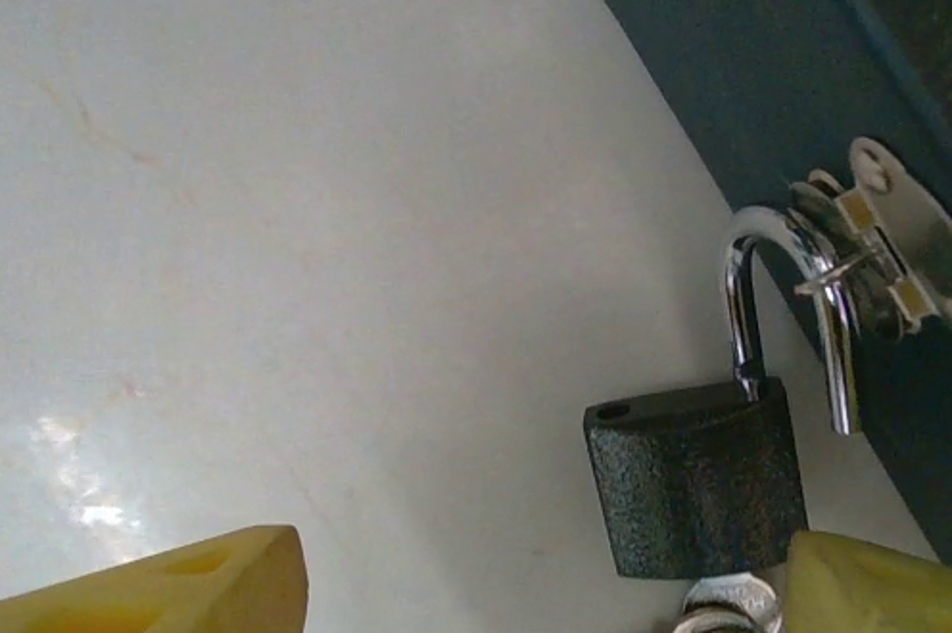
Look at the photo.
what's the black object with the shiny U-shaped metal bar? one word Padlock
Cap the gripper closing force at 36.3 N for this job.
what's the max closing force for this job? 36.3 N
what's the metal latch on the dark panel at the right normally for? It's used to keep a lid or door fastened shut.
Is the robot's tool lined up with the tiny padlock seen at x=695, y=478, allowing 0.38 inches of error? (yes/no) No
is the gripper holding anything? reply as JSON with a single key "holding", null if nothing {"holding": null}
